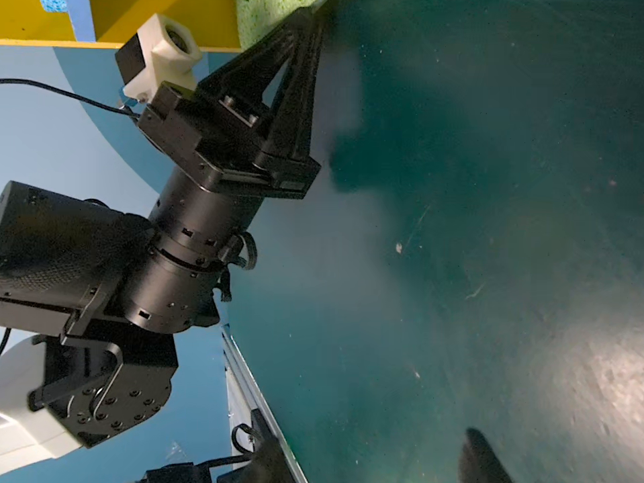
Question: Compute the depth of the point at column 614, row 100 in camera coordinates. Use centimeters. Number only.
Answer: 12.2

Question: which one closer to camera, the point at column 162, row 295 or the point at column 330, row 260?
Answer: point at column 162, row 295

Question: How much farther into the scene does the point at column 234, row 87 lie than the point at column 531, row 442? Use centimeters. Number only.
Answer: 8.5

Question: Is the point at column 512, row 385 or the point at column 129, row 388 the nearer one?
Answer: point at column 512, row 385

